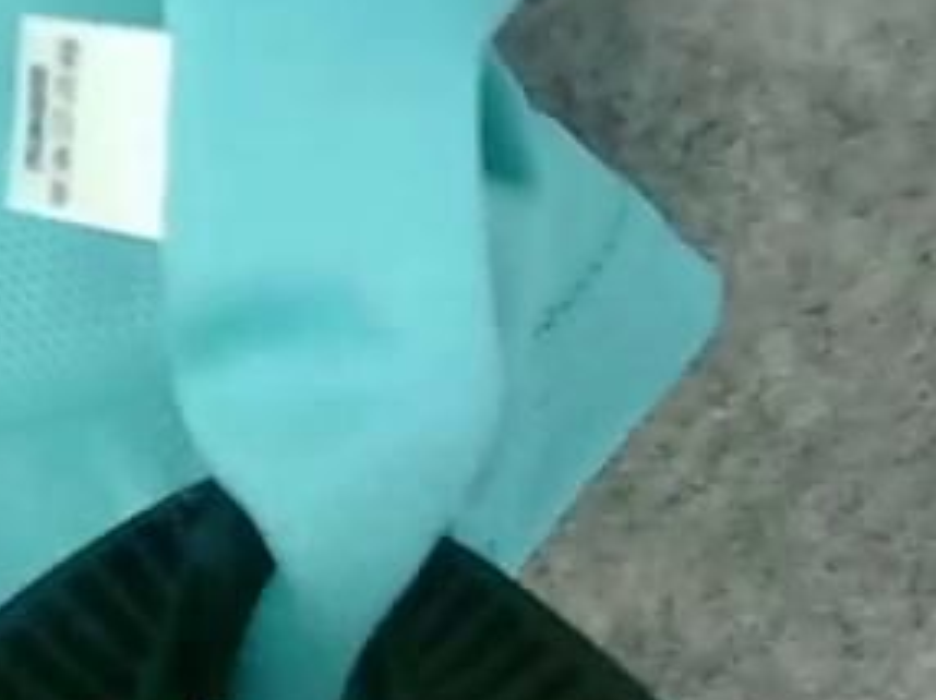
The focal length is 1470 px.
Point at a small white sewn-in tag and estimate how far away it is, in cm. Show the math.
Position in the image: (93, 80)
Opposite edges: (83, 222), (100, 23)
Size in pixels = sqrt((100 - 83)^2 + (222 - 23)^2) = 200 px
Real size: about 1.8 cm
Distance from the camera = focal length * real size / size in pixels = 1470 * 1.8 / 200 = 13.2 cm
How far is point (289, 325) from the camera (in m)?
0.12
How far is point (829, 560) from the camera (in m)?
0.19
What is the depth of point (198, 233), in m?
0.12
